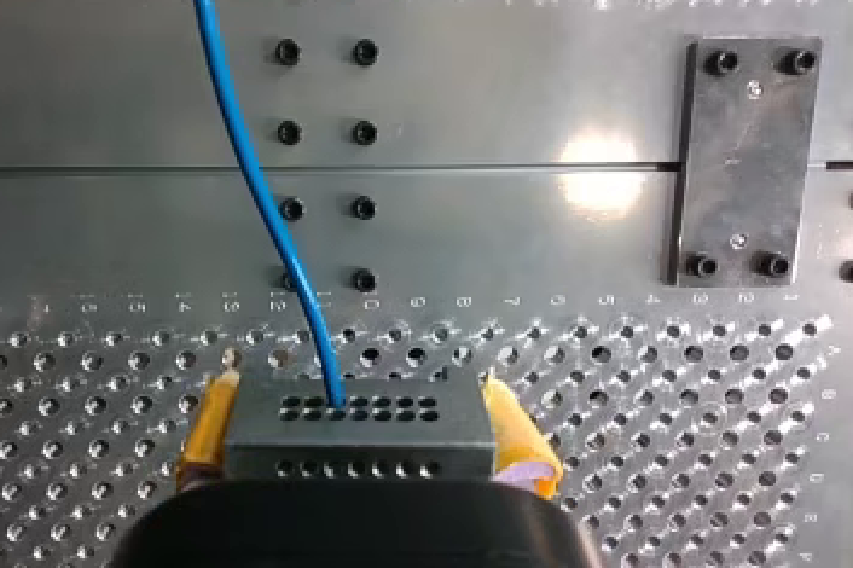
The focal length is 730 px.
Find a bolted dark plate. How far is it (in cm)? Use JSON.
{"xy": [743, 163], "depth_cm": 29.5}
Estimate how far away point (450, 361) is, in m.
0.318
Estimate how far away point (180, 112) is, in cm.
29.2
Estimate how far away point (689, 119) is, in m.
0.292
